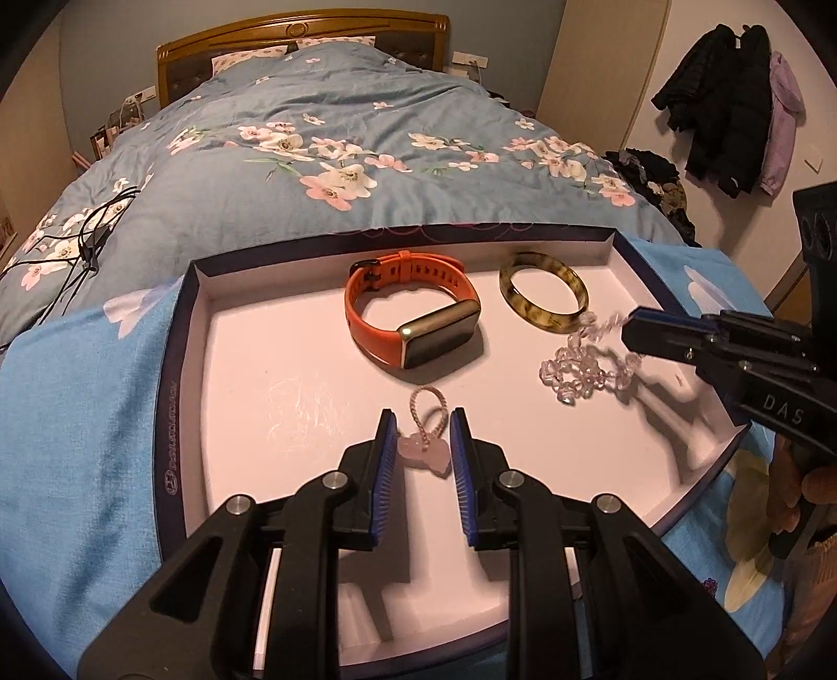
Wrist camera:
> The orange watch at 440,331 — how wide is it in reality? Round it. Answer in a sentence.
Edge to edge, the orange watch at 440,331 spans 6 cm.
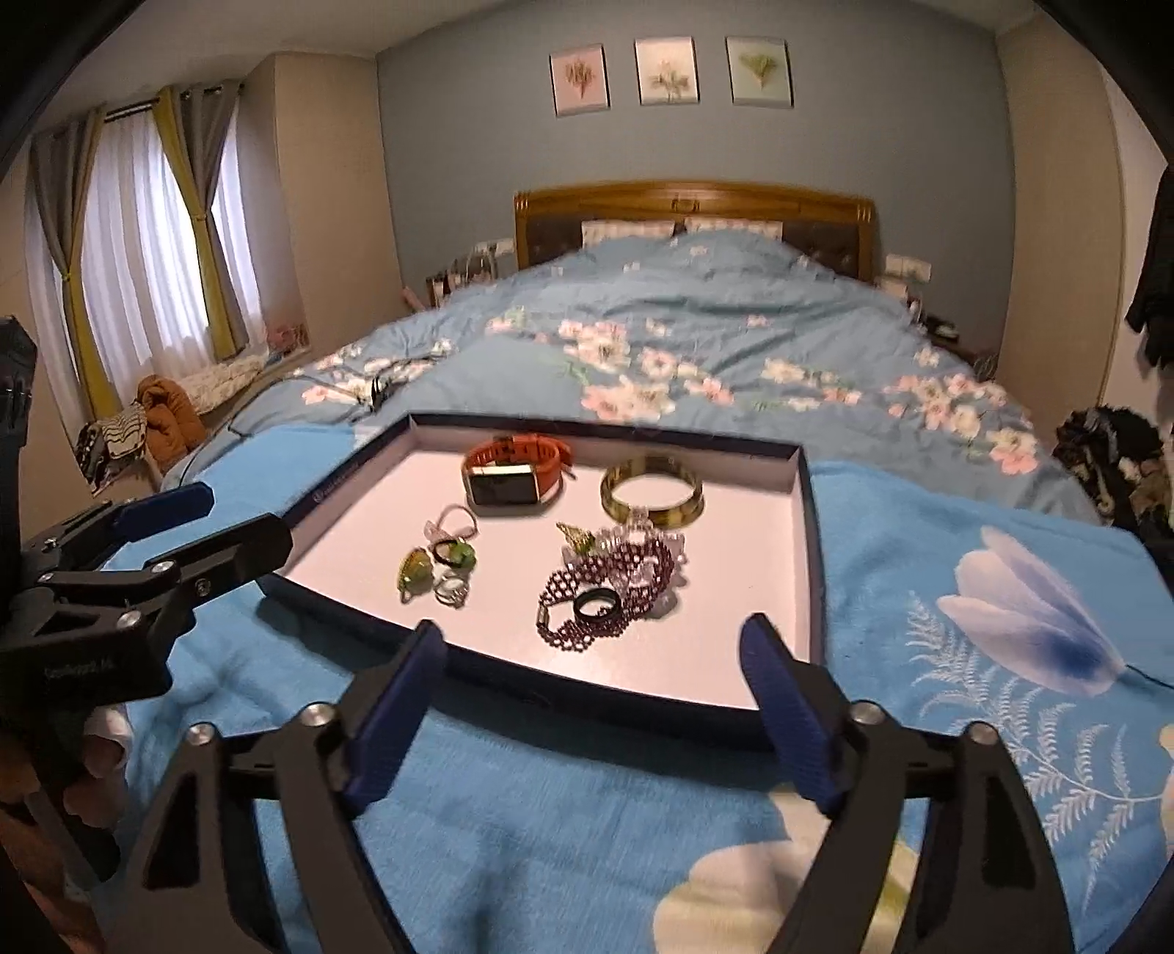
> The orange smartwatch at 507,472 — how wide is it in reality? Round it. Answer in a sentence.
Edge to edge, the orange smartwatch at 507,472 spans 7 cm.
